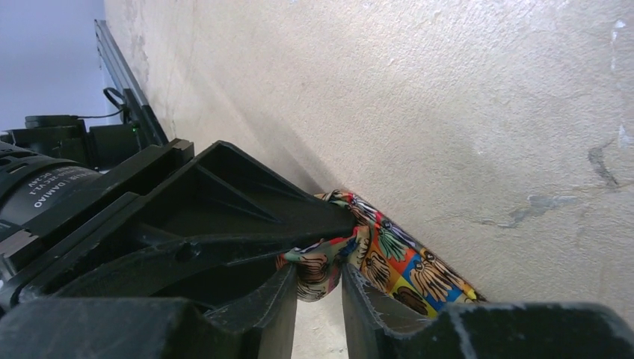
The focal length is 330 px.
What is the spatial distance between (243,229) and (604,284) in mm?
125

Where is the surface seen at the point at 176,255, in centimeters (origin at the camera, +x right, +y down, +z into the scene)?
(-5.2, 2.5, 11.5)

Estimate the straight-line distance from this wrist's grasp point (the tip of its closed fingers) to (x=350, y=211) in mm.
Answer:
33

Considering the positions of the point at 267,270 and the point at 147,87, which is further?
the point at 147,87

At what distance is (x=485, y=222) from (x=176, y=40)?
328 mm

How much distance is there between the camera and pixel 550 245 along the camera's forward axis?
0.101m

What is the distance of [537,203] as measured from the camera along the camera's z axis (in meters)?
0.102

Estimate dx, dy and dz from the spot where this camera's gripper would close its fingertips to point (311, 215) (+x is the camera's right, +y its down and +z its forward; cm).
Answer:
(-0.3, -2.1, 0.9)

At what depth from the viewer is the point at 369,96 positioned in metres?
0.146

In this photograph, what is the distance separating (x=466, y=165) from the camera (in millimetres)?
118

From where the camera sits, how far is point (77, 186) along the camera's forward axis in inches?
5.23

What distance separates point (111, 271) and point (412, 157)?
0.115m

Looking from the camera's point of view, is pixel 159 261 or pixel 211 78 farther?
pixel 211 78

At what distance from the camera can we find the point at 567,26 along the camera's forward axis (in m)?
0.088

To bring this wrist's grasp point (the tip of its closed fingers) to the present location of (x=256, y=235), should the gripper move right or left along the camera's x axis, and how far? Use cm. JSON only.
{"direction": "left", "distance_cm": 2.5}

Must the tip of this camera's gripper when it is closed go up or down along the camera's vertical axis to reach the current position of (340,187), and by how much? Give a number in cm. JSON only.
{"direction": "up", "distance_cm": 3.4}

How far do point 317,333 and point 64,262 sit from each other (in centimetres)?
16.8

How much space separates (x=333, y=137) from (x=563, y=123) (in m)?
0.100

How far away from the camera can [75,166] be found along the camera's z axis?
151mm

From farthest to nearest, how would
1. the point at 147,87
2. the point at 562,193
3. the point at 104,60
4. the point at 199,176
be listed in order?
the point at 104,60 → the point at 147,87 → the point at 199,176 → the point at 562,193

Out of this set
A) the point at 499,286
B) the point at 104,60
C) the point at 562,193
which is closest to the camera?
the point at 562,193

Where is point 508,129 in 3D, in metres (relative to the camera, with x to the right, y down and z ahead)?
(0.060, -0.018, 0.104)

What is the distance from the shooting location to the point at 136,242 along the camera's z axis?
0.379ft

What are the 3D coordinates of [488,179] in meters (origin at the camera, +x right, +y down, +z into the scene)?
(0.058, -0.001, 0.112)

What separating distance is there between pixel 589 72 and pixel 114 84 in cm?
72.4

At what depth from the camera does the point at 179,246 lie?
115 millimetres

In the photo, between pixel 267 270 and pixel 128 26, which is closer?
pixel 267 270
